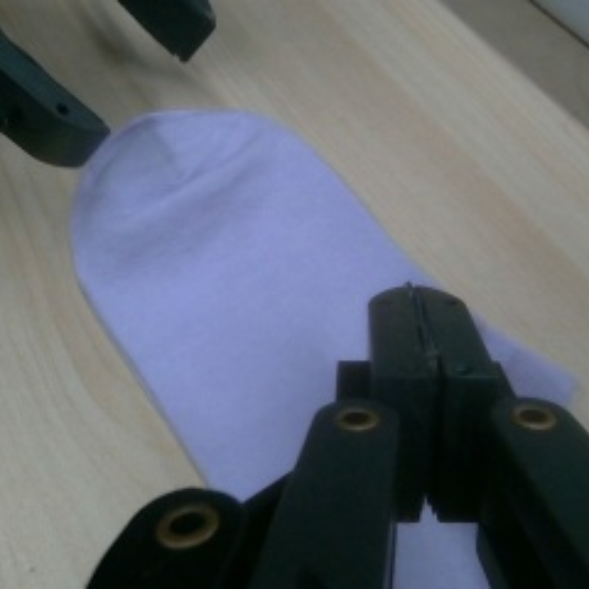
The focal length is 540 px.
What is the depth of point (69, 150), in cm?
14.6
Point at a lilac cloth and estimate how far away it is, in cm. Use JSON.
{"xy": [239, 258], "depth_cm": 16.6}
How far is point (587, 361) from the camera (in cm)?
15.2
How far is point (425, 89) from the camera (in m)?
0.198
